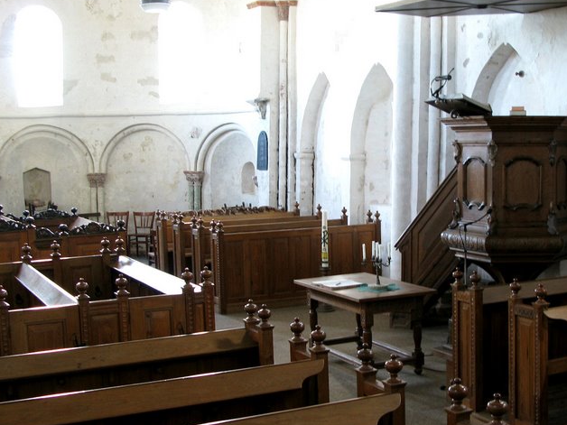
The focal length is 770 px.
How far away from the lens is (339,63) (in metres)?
14.0

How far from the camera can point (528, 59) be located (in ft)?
30.0

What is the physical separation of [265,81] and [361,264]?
5728 mm

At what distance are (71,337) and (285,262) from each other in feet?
17.5

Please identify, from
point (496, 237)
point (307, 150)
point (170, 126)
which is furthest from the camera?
point (170, 126)

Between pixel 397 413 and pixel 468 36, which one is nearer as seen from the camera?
pixel 397 413

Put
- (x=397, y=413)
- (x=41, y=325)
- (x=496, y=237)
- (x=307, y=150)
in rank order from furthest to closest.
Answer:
(x=307, y=150)
(x=496, y=237)
(x=41, y=325)
(x=397, y=413)

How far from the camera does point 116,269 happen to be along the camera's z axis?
847cm

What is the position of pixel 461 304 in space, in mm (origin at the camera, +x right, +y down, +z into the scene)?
(1496, 772, 6381)

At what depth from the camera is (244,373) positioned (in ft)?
14.2

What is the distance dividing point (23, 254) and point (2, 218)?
348 cm

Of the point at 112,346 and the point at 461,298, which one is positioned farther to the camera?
the point at 461,298

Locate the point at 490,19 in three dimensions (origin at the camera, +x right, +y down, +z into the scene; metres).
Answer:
(2.63, -2.45, 9.72)

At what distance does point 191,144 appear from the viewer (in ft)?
59.9

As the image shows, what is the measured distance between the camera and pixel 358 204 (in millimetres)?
13833

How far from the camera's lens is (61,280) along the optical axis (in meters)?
8.81

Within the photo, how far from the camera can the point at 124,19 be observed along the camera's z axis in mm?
18394

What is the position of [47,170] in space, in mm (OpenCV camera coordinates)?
(-5577, -977, 18719)

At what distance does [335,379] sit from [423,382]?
2.86ft

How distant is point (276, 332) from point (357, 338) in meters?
1.79

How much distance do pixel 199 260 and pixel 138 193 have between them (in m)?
7.46

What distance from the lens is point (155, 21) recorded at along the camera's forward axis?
18.5 metres

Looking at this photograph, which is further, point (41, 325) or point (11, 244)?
point (11, 244)
